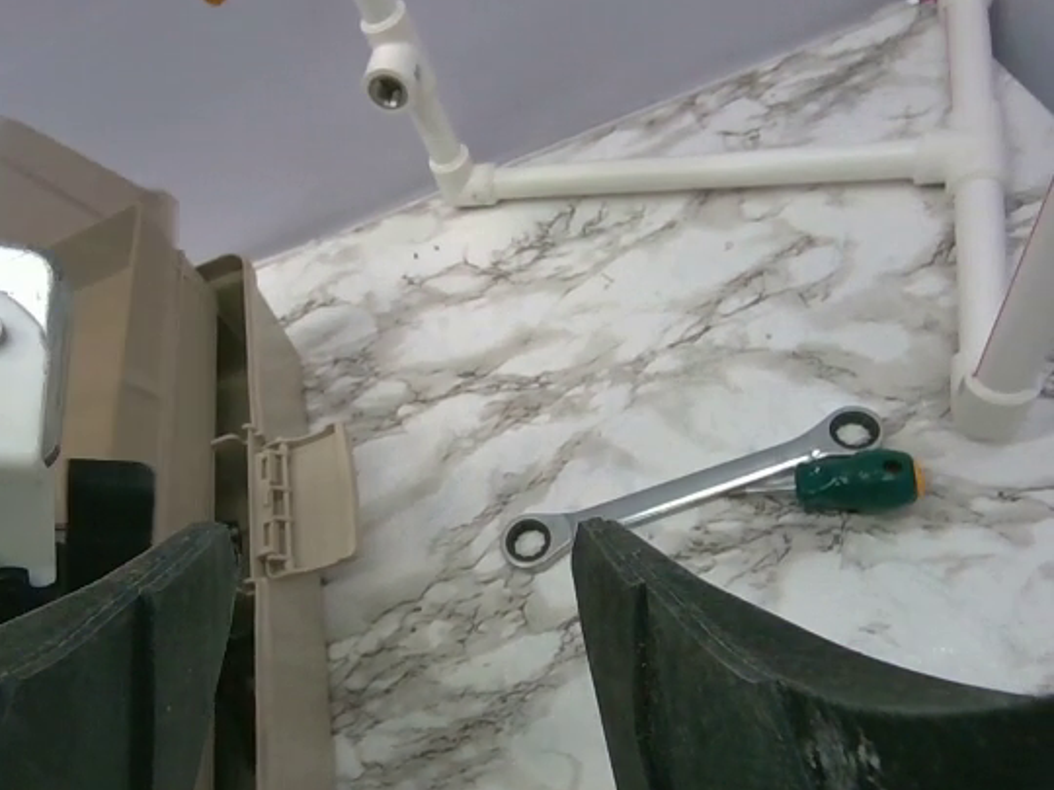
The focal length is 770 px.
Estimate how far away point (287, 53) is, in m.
0.564
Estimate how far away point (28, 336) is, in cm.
13.9
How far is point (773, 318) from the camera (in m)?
0.504
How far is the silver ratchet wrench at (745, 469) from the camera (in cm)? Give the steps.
Actual size ≈ 23.3 cm
Endpoints: (502, 552), (881, 424)
Size in pixels = √((881 − 502)² + (552 − 424)²) = 400 px
Depth = focal length × actual size ÷ size in pixels = 770 × 23.3 ÷ 400 = 44.9 cm
